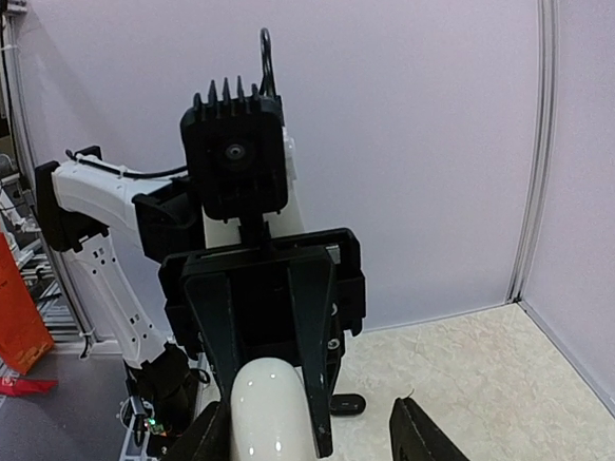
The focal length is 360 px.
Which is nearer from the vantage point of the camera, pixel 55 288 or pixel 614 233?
pixel 614 233

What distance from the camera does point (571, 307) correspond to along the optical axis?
1.941 feet

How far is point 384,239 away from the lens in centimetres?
69.3

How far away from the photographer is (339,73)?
55.8 cm

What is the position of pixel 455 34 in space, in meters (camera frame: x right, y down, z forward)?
(0.264, -0.351, 0.542)

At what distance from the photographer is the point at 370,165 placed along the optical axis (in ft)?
2.06

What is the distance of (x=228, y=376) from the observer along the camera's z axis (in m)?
0.12

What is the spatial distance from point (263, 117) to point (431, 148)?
0.58 metres

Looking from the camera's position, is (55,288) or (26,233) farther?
(26,233)

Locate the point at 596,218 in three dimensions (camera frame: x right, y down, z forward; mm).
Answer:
(530, -22, 512)

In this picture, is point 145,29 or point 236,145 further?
point 145,29

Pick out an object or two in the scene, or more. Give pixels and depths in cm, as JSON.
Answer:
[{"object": "case", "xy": [272, 424], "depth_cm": 8.4}]

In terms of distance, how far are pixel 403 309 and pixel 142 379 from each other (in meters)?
0.55

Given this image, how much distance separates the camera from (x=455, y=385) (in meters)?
0.56

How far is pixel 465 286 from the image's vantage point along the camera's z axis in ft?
2.52

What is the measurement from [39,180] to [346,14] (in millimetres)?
513

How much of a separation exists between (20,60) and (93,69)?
6.75 inches

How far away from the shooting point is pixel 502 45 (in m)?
0.55
